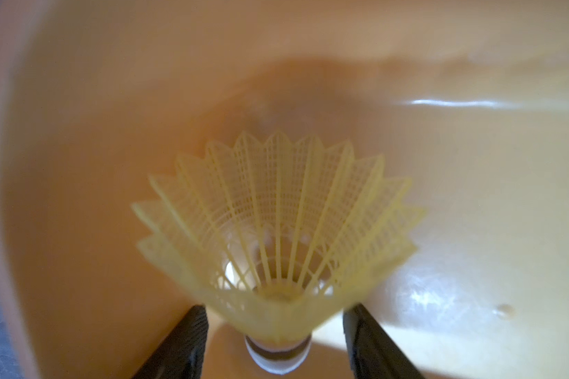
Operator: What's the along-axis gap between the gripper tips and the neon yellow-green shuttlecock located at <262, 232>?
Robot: 1.2 centimeters
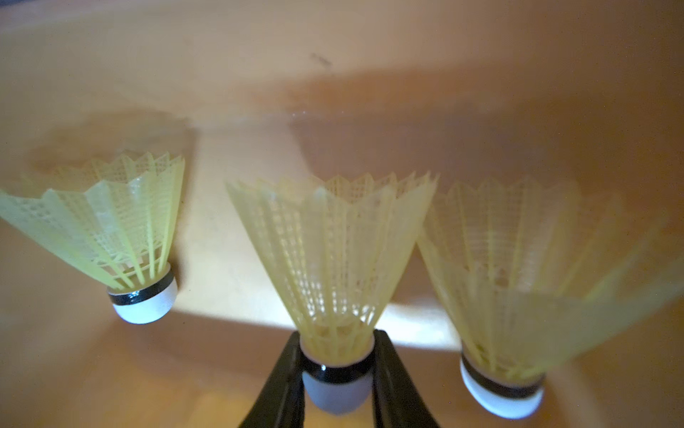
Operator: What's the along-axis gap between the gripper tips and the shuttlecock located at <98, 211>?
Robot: 1.6 centimeters
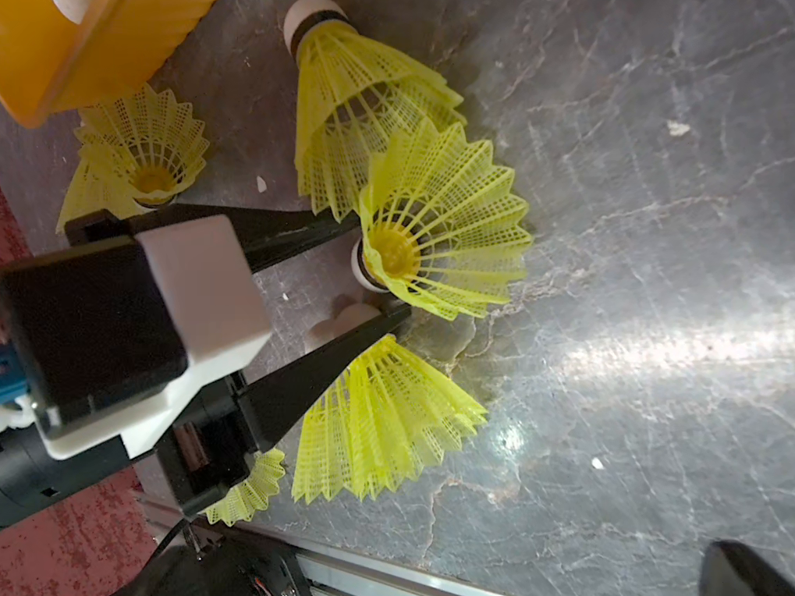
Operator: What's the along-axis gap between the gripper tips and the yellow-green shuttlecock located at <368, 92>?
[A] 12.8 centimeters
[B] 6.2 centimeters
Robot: A
